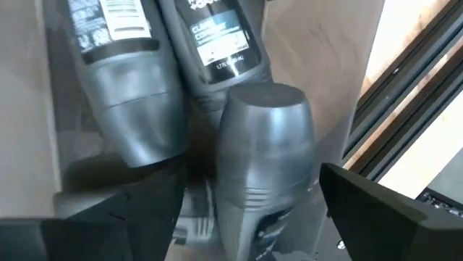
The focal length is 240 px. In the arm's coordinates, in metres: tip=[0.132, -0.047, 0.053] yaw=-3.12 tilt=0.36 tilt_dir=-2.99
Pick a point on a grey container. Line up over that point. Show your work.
Grey container: at (264, 145)
Spot straight below the gripper: (254, 171)
Gap right in the picture ≈ -0.006 m (measured in the arm's xy plane; from this camera angle, the point appears right of the landing spot)
Gap up in the picture ≈ 0.020 m
Picture right, in the arm's axes = (cos(yaw), sin(yaw)) = (cos(-3.12), sin(-3.12)) = (-1.000, -0.022)
Picture up, in the arm's axes = (-sin(yaw), cos(yaw)) = (0.022, -1.000)
Move = gap right × picture right + gap up × picture up = -0.006 × (-1.000, -0.022) + 0.020 × (0.022, -1.000) = (0.006, -0.020) m
New position = tip + move = (0.132, -0.047) + (0.006, -0.020) = (0.138, -0.067) m
Length of the move = √(0.006² + (-0.020)²) = 0.021 m
Lined up before the move (within 0.02 m)? 0.021 ≥ 0.02, so no
